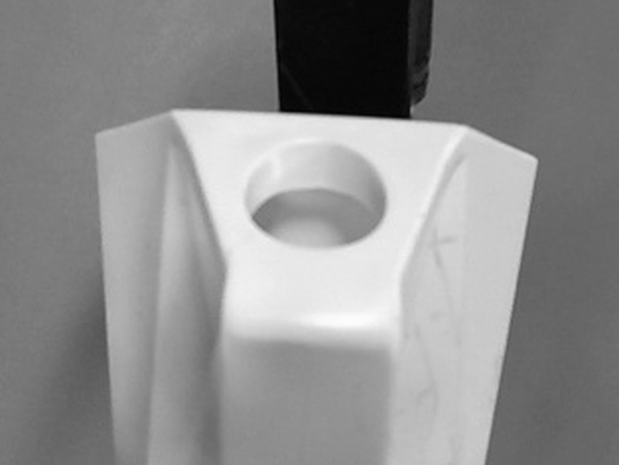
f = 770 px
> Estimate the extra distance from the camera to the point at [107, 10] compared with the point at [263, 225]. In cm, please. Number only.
48.0
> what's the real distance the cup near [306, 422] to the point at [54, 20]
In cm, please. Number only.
55.1
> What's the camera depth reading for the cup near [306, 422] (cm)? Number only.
10.3
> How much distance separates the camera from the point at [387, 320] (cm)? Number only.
9.8
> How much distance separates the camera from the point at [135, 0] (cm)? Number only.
60.1
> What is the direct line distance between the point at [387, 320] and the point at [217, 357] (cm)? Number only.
2.4
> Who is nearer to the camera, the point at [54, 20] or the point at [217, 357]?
point at [217, 357]
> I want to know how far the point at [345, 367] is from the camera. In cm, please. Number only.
9.9
